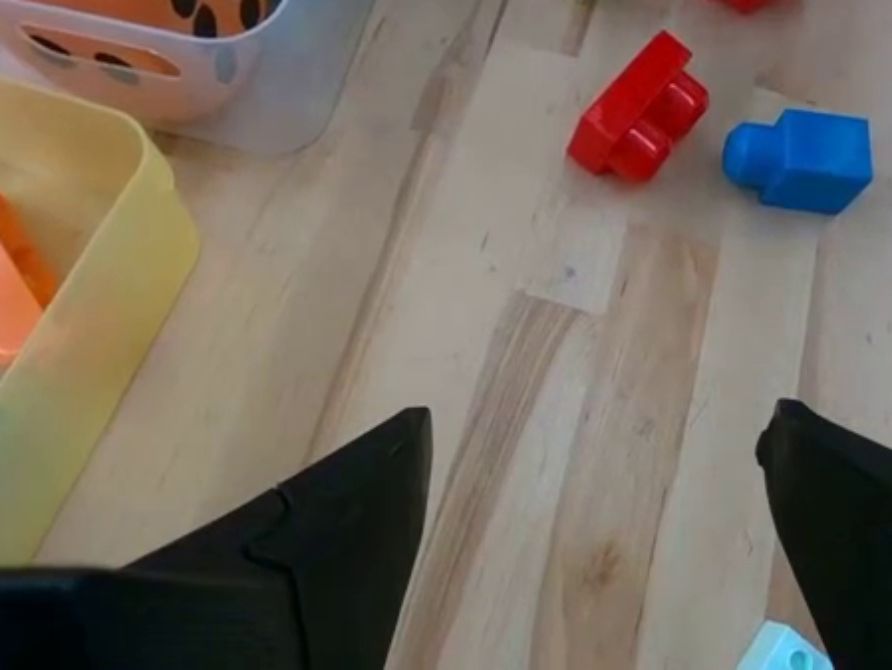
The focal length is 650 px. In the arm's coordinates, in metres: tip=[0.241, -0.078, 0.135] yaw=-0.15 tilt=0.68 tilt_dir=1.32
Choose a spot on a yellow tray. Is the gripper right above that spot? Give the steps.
Yellow tray: at (82, 354)
Where the gripper would land: (532, 489)
Offset right in the picture ≈ -0.158 m
Offset up in the picture ≈ 0.042 m
Picture right, in the arm's axes = (cos(yaw), sin(yaw)) = (cos(-0.15), sin(-0.15)) = (0.989, -0.149)
Picture up, in the arm's axes = (-sin(yaw), cos(yaw)) = (0.149, 0.989)
Move = offset right · picture right + offset up · picture up = -0.158 · (0.989, -0.149) + 0.042 · (0.149, 0.989) = (-0.150, 0.065) m
Goal = tip + move = (0.241, -0.078) + (-0.150, 0.065) = (0.091, -0.013) m
Distance to move = √((-0.150)² + 0.065²) = 0.163 m
Lined up (within 0.02 m)? 0.163 ≥ 0.02, so no
